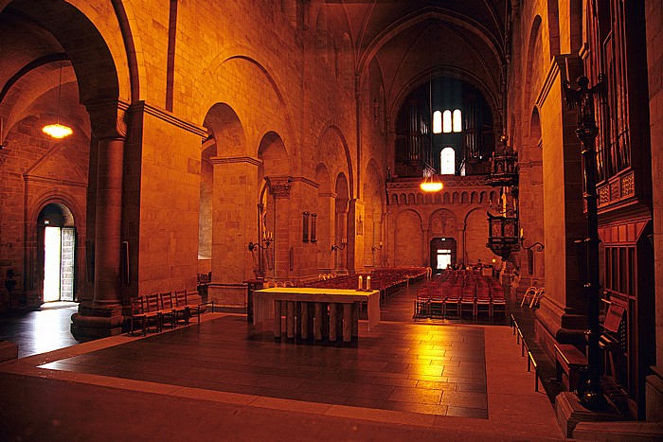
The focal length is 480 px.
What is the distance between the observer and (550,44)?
297 inches

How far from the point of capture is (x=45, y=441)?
11.5 ft

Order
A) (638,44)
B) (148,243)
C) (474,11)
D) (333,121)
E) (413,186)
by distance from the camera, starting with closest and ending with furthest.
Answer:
(638,44), (148,243), (333,121), (474,11), (413,186)

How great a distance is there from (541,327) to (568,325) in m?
1.25

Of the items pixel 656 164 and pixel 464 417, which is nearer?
pixel 656 164

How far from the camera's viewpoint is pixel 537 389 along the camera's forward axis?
491 cm

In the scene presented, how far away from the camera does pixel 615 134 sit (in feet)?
14.9

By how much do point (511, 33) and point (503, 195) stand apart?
19.6ft

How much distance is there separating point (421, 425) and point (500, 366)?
241cm

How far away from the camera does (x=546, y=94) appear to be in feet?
24.1

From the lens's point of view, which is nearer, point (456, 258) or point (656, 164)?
point (656, 164)

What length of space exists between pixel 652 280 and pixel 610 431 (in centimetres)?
128

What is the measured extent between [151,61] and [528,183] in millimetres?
10225

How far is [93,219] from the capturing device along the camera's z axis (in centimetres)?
904

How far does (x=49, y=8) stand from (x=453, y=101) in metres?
28.3

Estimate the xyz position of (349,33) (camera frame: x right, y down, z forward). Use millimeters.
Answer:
(832, -8445, 21500)

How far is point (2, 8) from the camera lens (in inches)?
245

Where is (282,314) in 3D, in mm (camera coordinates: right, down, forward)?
(-856, 1645, 8375)

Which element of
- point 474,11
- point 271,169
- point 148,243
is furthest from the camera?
point 474,11

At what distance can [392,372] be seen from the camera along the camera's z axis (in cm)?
570

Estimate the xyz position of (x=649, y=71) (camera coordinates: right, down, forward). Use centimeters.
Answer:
(243, -115, 366)

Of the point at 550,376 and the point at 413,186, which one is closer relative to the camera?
the point at 550,376

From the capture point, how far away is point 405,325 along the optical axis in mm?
9289
